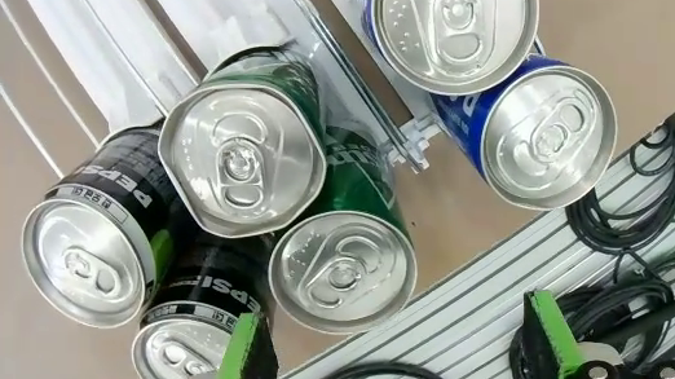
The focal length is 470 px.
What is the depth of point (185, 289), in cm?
16.1
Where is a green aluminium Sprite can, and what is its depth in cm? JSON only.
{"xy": [344, 267], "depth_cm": 15.6}
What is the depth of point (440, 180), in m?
0.307
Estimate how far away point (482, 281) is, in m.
0.519
